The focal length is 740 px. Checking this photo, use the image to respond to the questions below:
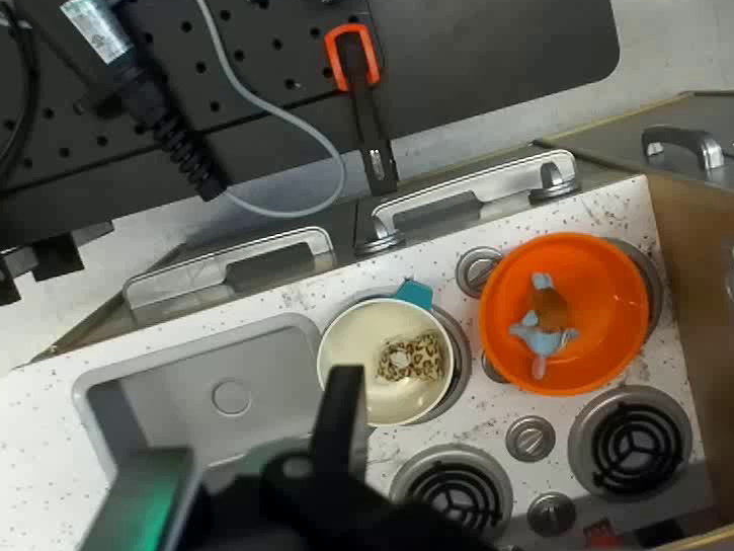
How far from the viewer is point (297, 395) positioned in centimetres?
79.6

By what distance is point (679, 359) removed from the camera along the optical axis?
2.388ft

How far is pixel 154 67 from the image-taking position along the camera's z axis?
0.60 metres

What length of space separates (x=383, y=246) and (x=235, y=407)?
23.3 centimetres

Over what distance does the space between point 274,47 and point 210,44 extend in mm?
49

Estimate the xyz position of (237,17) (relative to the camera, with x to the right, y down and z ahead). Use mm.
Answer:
(-97, -196, 587)

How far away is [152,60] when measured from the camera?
601 millimetres

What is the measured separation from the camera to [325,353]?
728 millimetres

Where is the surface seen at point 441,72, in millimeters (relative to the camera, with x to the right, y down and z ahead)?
(59, -157, 580)

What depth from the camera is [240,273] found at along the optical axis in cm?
88.0

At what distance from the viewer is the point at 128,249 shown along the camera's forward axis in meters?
1.33

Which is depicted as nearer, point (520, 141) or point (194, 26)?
point (194, 26)

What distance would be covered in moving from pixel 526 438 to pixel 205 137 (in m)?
0.44

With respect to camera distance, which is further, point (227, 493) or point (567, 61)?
point (567, 61)

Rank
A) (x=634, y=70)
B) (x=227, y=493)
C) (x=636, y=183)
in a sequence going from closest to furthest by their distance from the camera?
(x=227, y=493) → (x=636, y=183) → (x=634, y=70)

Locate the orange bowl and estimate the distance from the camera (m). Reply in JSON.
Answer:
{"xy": [617, 303], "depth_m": 0.668}

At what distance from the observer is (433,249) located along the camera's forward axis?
2.401 ft

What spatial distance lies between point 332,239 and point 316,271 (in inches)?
5.79
